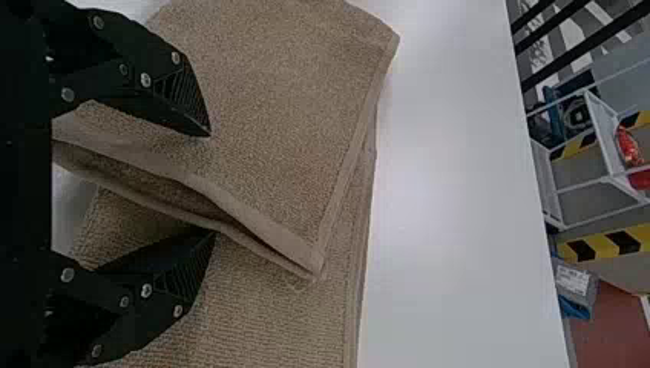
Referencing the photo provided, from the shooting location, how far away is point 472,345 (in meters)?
0.26

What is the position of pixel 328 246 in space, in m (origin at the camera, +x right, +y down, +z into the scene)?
(-0.001, 0.042, 0.221)

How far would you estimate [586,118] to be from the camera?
6.863 feet

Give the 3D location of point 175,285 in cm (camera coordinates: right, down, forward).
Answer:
(-6.7, 4.5, 14.3)

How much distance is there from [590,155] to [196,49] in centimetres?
231.8

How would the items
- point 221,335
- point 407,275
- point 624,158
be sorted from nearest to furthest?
point 221,335 < point 407,275 < point 624,158

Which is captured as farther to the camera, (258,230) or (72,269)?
(258,230)

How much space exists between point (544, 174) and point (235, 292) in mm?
2226

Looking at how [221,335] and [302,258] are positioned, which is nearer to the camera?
[221,335]

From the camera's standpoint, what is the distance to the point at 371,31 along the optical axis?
1.070ft

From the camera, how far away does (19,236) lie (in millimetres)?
95

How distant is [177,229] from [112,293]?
0.07 m

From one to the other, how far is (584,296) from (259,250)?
6.427ft

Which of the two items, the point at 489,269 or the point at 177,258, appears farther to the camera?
the point at 489,269

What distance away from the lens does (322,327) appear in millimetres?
200

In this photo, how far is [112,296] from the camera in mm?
113

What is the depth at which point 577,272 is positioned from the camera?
163.7 cm

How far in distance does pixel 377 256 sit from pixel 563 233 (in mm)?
2085

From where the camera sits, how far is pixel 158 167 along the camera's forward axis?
17.3 centimetres

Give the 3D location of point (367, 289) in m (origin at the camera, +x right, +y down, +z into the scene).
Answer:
(0.026, 0.074, 0.231)

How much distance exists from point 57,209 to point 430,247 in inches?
9.78

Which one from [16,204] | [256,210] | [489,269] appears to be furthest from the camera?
[489,269]

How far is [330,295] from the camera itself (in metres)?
0.21
